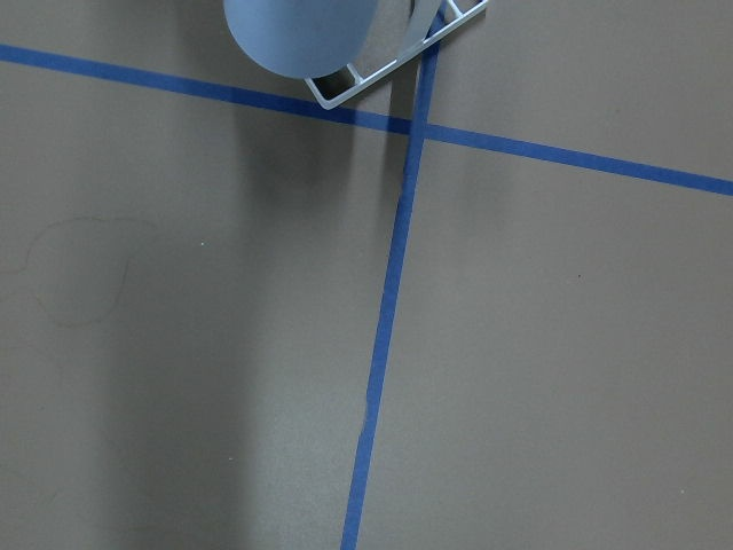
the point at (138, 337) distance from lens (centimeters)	33.8
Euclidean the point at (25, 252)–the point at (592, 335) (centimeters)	37.6
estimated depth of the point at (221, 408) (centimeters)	34.4
